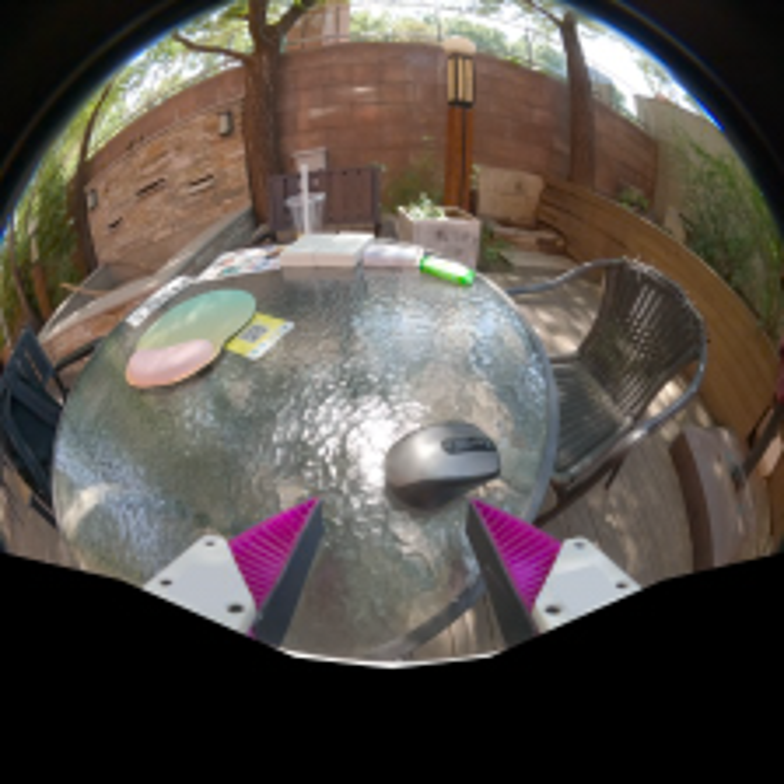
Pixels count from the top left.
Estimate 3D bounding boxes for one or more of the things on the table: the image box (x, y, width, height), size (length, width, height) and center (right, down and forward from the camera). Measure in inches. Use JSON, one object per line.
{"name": "gray computer mouse", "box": [385, 420, 115, 88], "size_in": [3.4, 2.1, 1.2], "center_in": [1.5, 2.2, 9.0]}

